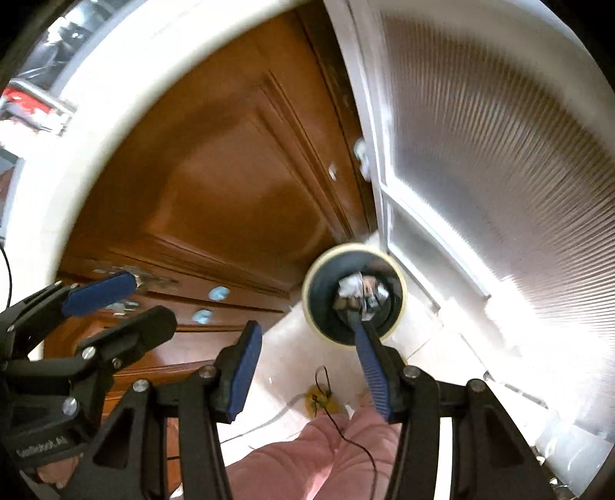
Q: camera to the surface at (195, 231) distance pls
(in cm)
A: Somewhere near 26.7 cm.
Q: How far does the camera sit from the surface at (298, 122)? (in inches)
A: It's about 9.4 in away.
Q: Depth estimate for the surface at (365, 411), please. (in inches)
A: Looks like 18.8 in.
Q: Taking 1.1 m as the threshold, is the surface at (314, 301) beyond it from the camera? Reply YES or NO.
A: NO
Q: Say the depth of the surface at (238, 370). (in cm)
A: 8.2 cm.
